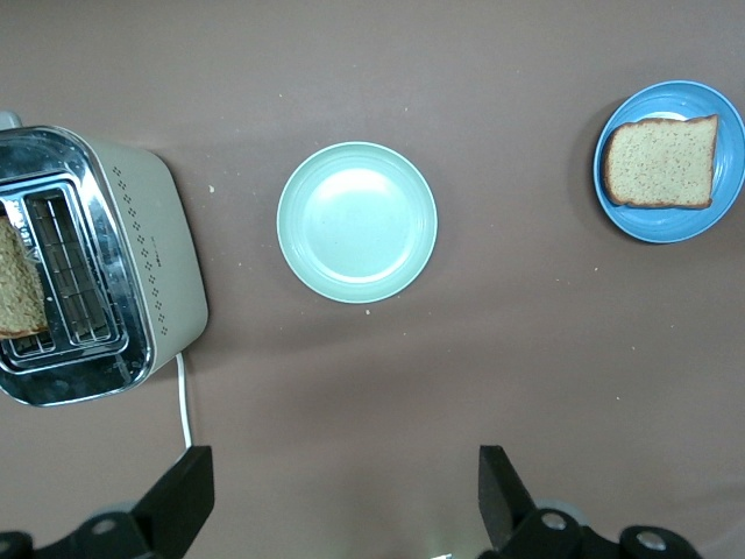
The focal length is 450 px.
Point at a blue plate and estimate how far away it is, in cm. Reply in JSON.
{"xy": [668, 99], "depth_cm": 57.0}
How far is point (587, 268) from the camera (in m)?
0.607
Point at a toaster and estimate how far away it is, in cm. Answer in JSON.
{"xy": [91, 204], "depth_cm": 39.1}
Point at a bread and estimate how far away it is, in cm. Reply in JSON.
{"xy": [658, 163], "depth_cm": 56.4}
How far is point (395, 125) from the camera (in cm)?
56.5
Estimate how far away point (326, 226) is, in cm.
57.6
